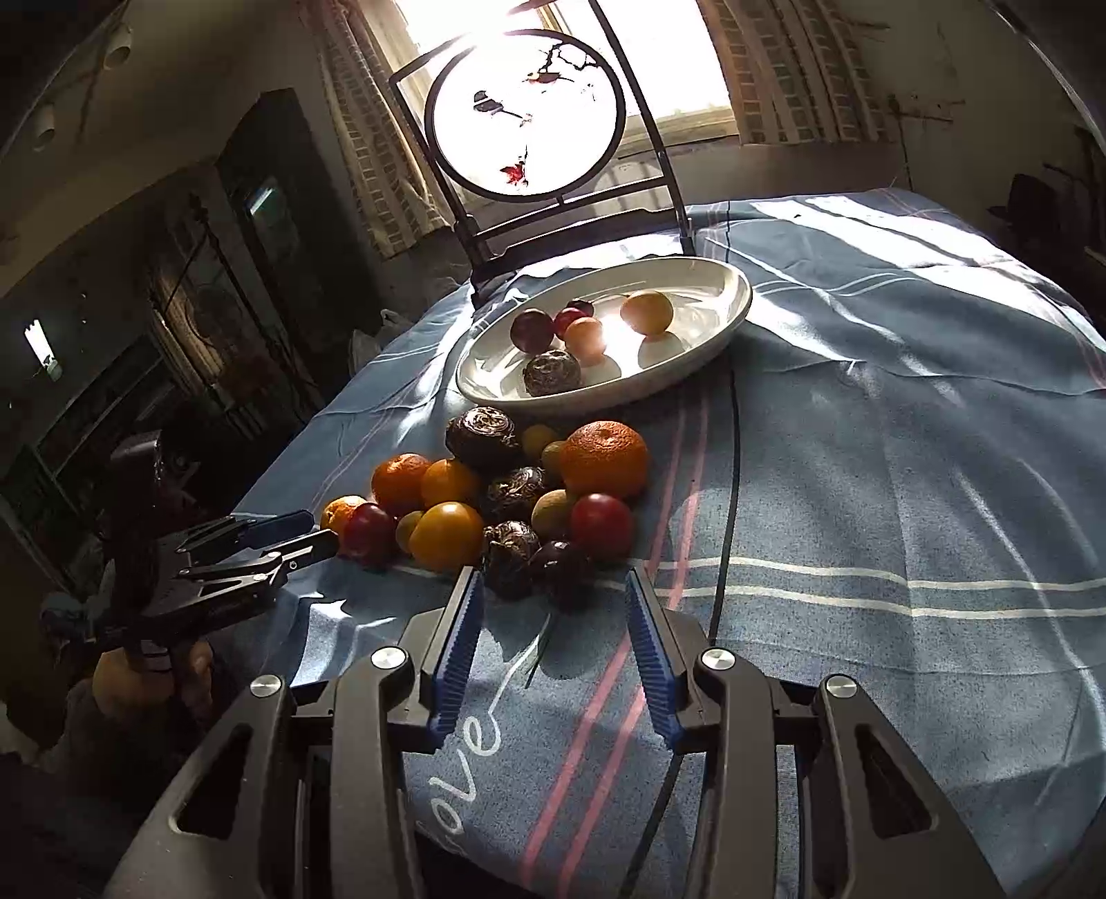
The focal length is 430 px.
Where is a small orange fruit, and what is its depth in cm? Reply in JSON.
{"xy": [605, 457], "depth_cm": 20.1}
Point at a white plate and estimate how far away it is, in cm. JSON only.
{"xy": [708, 292], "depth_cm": 34.1}
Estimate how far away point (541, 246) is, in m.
0.62
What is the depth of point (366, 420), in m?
0.45
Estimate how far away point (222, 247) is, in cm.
149.5
